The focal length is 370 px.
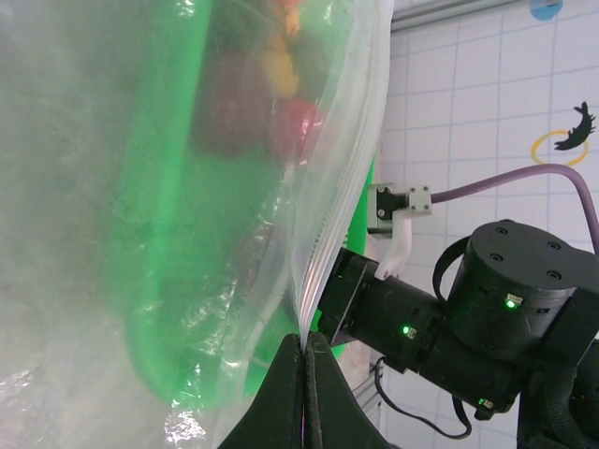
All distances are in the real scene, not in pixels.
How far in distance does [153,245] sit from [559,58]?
73.2 centimetres

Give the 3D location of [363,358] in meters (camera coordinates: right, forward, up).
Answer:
(0.121, 0.678, -0.245)

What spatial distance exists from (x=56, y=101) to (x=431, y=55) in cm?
72.4

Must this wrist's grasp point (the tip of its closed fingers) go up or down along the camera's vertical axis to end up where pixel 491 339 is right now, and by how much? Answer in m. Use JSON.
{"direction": "down", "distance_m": 0.028}

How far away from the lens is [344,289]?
0.253 m

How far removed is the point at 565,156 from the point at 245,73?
1.902 feet

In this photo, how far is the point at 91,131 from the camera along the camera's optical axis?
0.798 ft

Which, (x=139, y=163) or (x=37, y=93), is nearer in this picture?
(x=37, y=93)

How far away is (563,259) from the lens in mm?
192

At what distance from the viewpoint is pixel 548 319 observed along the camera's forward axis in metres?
0.185

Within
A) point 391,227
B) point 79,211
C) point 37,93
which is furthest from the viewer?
point 391,227

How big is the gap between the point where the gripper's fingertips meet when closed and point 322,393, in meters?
0.032

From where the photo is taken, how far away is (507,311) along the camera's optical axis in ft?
0.608

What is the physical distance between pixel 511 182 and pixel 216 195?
0.574 meters

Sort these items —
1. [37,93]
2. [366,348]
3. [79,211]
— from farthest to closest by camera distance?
[366,348] > [79,211] > [37,93]

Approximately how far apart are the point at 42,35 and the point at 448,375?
1.065ft

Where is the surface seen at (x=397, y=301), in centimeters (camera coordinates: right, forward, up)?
(7.0, 25.8, -5.3)

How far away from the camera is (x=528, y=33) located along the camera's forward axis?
0.657 m

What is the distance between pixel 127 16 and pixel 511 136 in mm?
652

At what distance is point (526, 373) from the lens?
0.210 m

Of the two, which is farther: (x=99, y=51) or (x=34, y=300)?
(x=99, y=51)

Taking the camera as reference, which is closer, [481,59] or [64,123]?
[64,123]

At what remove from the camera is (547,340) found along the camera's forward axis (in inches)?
7.59

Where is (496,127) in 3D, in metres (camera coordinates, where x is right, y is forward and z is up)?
(0.369, 0.678, 0.184)

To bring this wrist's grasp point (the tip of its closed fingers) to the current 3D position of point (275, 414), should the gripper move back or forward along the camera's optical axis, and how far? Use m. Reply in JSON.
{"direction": "back", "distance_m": 0.037}

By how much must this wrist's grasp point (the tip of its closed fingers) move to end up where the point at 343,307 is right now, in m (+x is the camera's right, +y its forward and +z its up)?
(0.029, 0.154, -0.022)

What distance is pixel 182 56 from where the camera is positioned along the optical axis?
0.976ft
